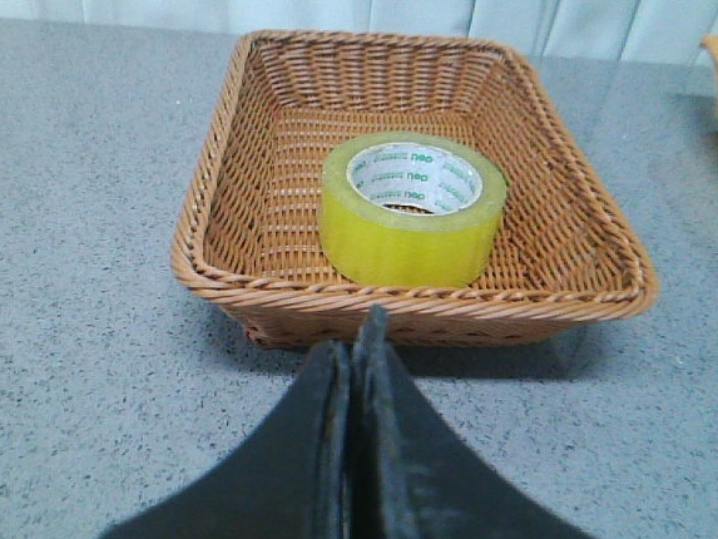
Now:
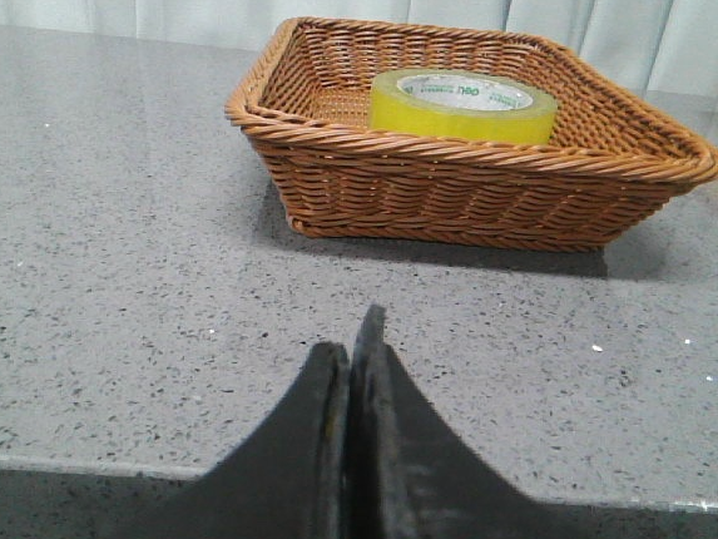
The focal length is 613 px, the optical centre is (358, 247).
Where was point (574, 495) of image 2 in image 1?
out of view
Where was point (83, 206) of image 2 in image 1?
[42, 322]
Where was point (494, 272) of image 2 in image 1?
[438, 382]
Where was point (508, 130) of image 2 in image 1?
[453, 240]
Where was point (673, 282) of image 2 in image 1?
[606, 380]
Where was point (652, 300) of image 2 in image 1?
[583, 408]
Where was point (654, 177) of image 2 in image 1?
[585, 319]
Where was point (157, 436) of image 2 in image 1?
out of view
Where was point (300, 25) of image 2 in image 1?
[254, 43]
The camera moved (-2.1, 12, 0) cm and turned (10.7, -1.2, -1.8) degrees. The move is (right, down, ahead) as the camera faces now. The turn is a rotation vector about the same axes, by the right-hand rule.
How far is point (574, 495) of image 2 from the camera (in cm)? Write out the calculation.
Match in image 1: out of view, so can't triangulate
Depth by eye ≈ 18.9 cm
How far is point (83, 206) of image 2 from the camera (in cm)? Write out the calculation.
Match in image 1: (42, 322)
Lens distortion: small
With the camera's turn undone = (42, 322) rotated by (-10.7, 1.2, 1.8) degrees = (42, 431)
Parallax in y = 431 - 206 = 225 px
Pixels from centre = 431 - 247 = 184 px
Depth = (focal length × move down - pixels from centre × move ahead) / parallax = (613 × 12 - 184 × 0) / 225 = (7356 - 0) / 225 = 7356 / 225 = 32.7 cm
